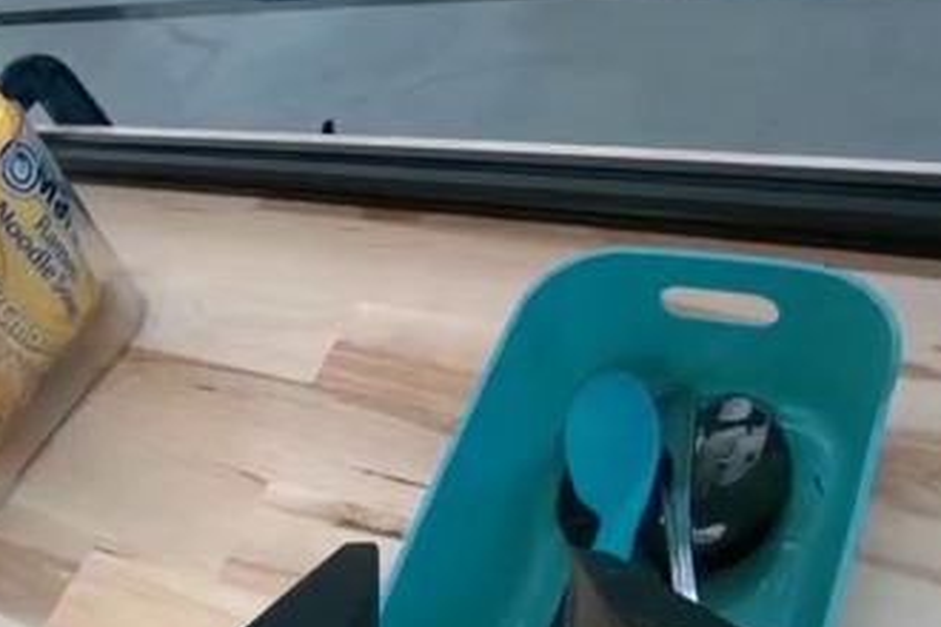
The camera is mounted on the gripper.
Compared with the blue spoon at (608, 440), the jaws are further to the left in the image.
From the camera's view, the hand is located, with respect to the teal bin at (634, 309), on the left.
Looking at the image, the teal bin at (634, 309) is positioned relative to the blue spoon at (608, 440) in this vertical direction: up.
